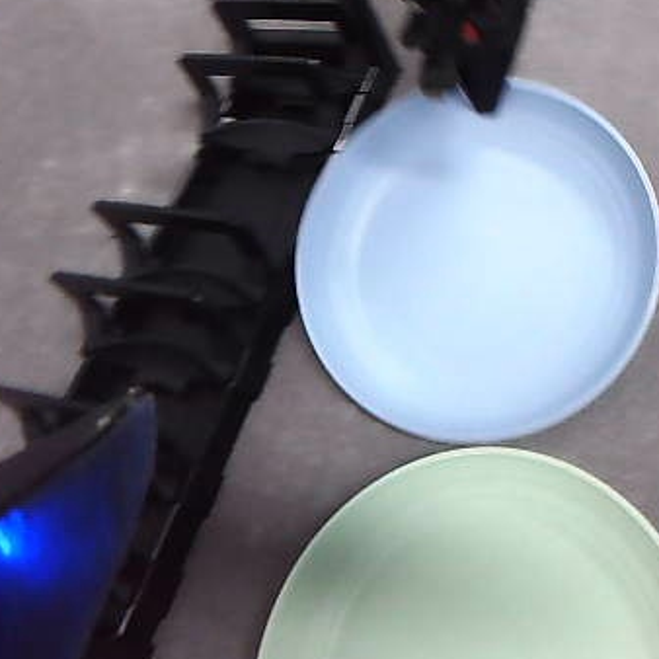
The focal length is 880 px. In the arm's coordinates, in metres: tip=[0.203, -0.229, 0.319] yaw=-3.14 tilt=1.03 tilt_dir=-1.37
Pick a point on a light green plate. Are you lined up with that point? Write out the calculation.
Light green plate: pixel (488, 576)
Where the gripper would land, going straight down: below the image
Error right in the image ~ -0.081 m
Error up in the image ~ 0.064 m
Image right, in the arm's axes = (cos(yaw), sin(yaw)) = (cos(-3.14), sin(-3.14)) = (-1.000, -0.002)
Image up, in the arm's axes = (-sin(yaw), cos(yaw)) = (0.002, -1.000)
Move = error right * image right + error up * image up = -0.081 * (-1.000, -0.002) + 0.064 * (0.002, -1.000) = (0.081, -0.064) m
New position = tip + move = (0.203, -0.229) + (0.081, -0.064) = (0.284, -0.293) m
Distance to move = sqrt(0.081**2 + (-0.064)**2) = 0.103 m
Lined up (within 0.02 m)? 0.103 >= 0.02, so no
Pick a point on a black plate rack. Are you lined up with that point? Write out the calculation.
Black plate rack: pixel (180, 328)
Where the gripper would land, going straight down: below the image
Error right in the image ~ -0.256 m
Error up in the image ~ 0.211 m
Image right, in the arm's axes = (cos(yaw), sin(yaw)) = (cos(-3.14), sin(-3.14)) = (-1.000, -0.002)
Image up, in the arm's axes = (-sin(yaw), cos(yaw)) = (0.002, -1.000)
Move = error right * image right + error up * image up = -0.256 * (-1.000, -0.002) + 0.211 * (0.002, -1.000) = (0.256, -0.210) m
New position = tip + move = (0.203, -0.229) + (0.256, -0.210) = (0.459, -0.439) m
Distance to move = sqrt(0.256**2 + (-0.210)**2) = 0.331 m
Lined up (within 0.02 m)? 0.331 >= 0.02, so no
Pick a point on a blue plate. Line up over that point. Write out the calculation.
Blue plate: pixel (480, 254)
Where the gripper would land, going straight down: below the image
Error right in the image ~ -0.079 m
Error up in the image ~ 0.244 m
Image right, in the arm's axes = (cos(yaw), sin(yaw)) = (cos(-3.14), sin(-3.14)) = (-1.000, -0.002)
Image up, in the arm's axes = (-sin(yaw), cos(yaw)) = (0.002, -1.000)
Move = error right * image right + error up * image up = -0.079 * (-1.000, -0.002) + 0.244 * (0.002, -1.000) = (0.079, -0.244) m
New position = tip + move = (0.203, -0.229) + (0.079, -0.244) = (0.282, -0.473) m
Distance to move = sqrt(0.079**2 + (-0.244)**2) = 0.256 m
Lined up to begin with (within 0.02 m)? 0.256 >= 0.02, so no
